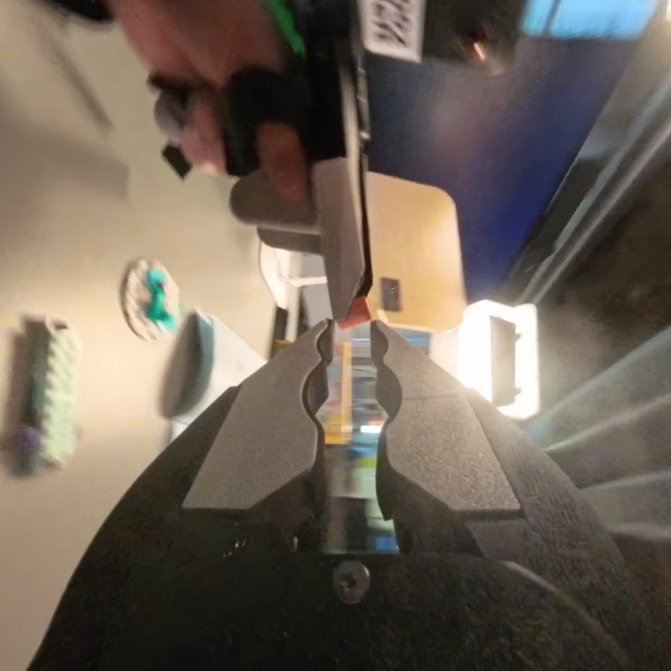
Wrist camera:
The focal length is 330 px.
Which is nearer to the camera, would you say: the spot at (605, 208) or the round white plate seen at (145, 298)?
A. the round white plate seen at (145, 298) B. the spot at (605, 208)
A
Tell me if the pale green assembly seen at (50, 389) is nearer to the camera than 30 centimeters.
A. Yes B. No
A
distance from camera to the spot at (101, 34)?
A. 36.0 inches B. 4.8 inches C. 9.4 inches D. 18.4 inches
C
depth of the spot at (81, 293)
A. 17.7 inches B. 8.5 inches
B
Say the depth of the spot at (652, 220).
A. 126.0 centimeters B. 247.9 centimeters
B
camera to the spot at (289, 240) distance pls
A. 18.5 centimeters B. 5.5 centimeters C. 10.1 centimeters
A
